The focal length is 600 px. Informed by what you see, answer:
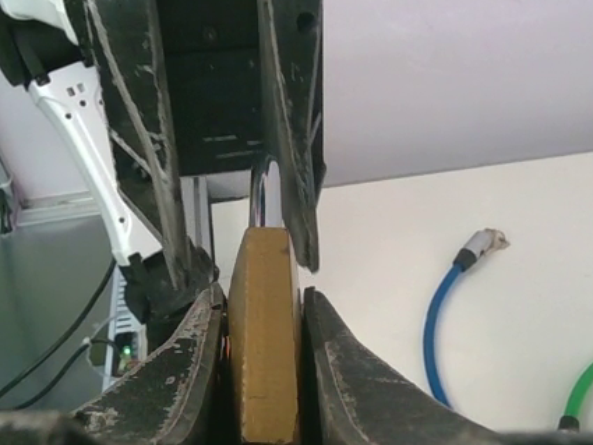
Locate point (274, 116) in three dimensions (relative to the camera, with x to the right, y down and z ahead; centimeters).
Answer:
(-0.7, -3.4, 19.4)

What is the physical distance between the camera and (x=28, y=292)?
0.762 meters

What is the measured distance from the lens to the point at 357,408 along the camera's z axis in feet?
0.258

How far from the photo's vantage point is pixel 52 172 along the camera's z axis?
34.12 inches

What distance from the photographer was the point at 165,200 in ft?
0.579

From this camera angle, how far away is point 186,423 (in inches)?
2.82

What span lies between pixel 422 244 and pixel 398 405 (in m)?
0.730

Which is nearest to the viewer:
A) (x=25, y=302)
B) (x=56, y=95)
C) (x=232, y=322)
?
(x=232, y=322)

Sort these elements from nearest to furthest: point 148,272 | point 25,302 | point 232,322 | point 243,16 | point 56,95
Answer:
point 232,322, point 243,16, point 56,95, point 148,272, point 25,302

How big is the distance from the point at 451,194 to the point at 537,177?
13.4cm

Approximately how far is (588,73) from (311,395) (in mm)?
968

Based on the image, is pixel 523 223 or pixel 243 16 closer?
pixel 243 16

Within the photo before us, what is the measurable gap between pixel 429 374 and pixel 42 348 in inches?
17.39

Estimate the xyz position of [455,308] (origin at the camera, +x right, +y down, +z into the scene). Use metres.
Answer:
(0.185, 0.101, 0.710)

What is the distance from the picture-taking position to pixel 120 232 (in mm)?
571

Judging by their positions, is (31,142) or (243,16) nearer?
(243,16)

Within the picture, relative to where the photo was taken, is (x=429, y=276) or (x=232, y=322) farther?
(x=429, y=276)

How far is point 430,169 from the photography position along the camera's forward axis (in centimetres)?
99.4

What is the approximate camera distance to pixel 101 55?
0.197m

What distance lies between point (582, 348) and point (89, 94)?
0.574 m

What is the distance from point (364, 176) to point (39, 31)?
0.582 metres

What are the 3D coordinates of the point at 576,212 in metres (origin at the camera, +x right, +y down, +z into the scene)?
(0.377, -0.013, 0.826)

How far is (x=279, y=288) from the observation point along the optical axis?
10.9cm
